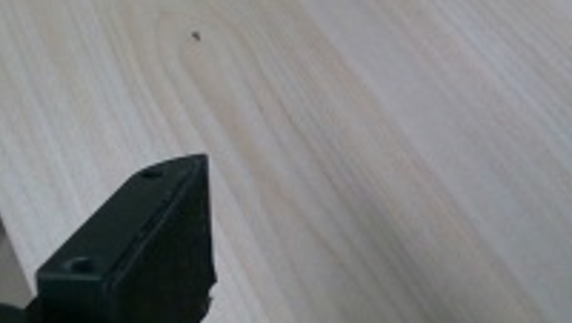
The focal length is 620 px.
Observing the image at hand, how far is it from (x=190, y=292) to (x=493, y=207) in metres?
0.092

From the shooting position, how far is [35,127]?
19.8 cm

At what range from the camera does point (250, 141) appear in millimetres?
179

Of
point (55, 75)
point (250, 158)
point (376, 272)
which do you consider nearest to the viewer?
point (376, 272)

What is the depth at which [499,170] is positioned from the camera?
0.159 meters

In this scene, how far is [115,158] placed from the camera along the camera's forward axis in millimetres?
188

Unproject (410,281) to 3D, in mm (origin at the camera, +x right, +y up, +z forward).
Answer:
(31, -30, 154)

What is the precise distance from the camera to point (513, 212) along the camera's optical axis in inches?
6.06

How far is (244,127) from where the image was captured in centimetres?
18.1

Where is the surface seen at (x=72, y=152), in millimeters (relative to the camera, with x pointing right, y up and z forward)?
(-62, 3, 192)

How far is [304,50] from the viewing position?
18.6 cm

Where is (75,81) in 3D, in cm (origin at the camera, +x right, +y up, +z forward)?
(-6.5, 2.5, 20.1)

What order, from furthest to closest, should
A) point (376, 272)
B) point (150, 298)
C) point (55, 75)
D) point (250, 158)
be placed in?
point (55, 75)
point (250, 158)
point (376, 272)
point (150, 298)

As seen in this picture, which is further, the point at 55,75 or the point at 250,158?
the point at 55,75

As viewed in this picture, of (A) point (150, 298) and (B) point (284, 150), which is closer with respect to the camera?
(A) point (150, 298)

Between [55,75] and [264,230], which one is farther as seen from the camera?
[55,75]

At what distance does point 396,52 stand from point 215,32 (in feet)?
0.186

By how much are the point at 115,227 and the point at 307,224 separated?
90 mm

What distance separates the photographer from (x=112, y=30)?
20.5 centimetres

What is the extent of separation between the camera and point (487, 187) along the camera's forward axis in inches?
6.22

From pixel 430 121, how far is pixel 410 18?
3.4 cm

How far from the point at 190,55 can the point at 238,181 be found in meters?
0.046

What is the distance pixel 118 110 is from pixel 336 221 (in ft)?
0.250
